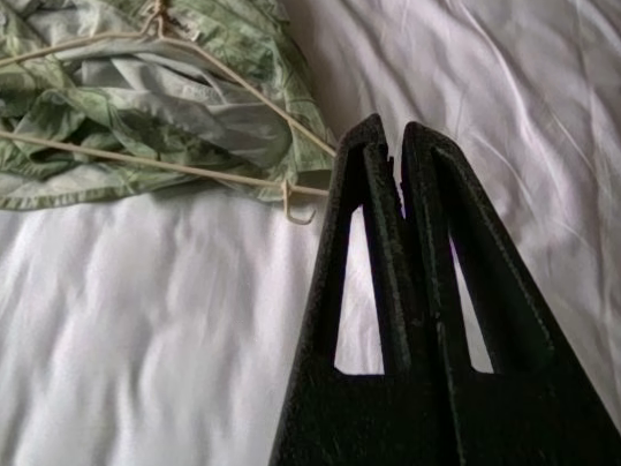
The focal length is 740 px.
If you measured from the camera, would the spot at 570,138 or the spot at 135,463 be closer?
the spot at 135,463
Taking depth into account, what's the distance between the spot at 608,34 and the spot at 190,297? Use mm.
roughly 458 millimetres
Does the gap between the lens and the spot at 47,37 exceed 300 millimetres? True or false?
true
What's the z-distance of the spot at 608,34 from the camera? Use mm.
roughly 679 millimetres
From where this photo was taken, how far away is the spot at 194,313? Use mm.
roughly 542 millimetres
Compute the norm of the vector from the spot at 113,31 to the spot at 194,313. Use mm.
roughly 243 millimetres
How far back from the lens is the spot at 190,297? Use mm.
roughly 548 millimetres
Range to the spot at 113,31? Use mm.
roughly 602 millimetres
